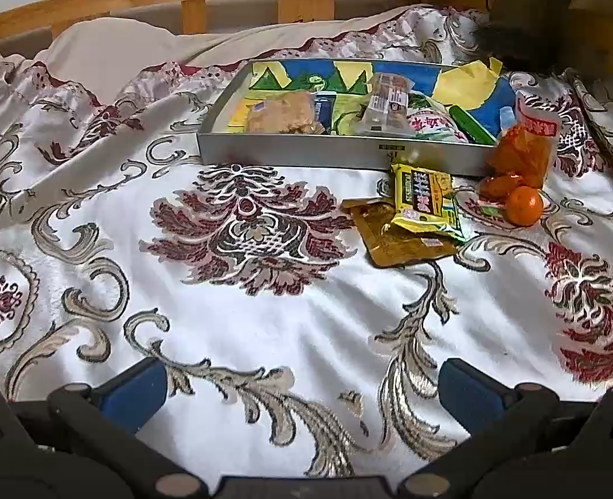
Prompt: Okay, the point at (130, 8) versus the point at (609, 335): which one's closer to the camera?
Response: point at (609, 335)

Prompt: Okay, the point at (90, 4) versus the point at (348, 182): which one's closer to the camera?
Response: point at (348, 182)

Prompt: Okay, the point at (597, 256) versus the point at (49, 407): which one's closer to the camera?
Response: point at (49, 407)

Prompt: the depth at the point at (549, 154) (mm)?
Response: 314

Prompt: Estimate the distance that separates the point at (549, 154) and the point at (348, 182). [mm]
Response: 185

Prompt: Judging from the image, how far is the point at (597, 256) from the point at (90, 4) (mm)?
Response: 866

